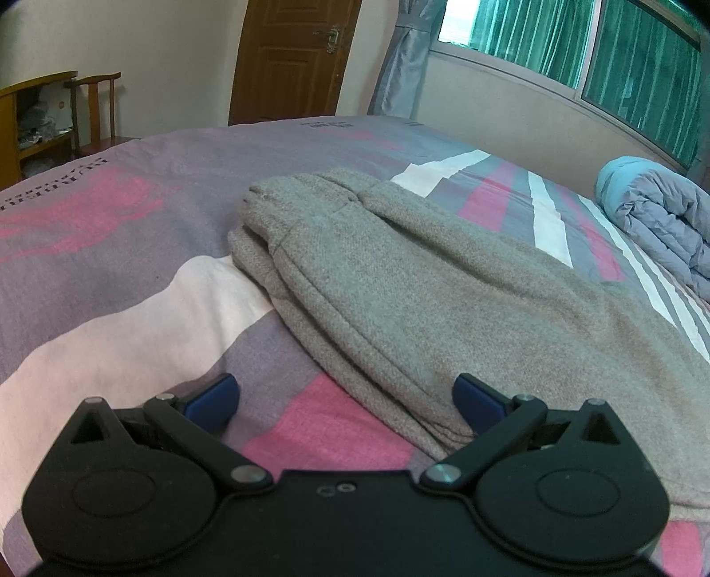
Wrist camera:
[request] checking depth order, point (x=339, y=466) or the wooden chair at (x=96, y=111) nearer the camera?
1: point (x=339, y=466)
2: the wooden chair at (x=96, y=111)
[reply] 1
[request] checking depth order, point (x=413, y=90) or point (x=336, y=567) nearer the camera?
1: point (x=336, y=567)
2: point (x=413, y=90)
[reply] 1
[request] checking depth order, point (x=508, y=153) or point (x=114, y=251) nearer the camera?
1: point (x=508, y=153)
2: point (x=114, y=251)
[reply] 2
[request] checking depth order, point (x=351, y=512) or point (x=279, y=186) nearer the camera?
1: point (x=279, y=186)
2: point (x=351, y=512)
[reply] 2
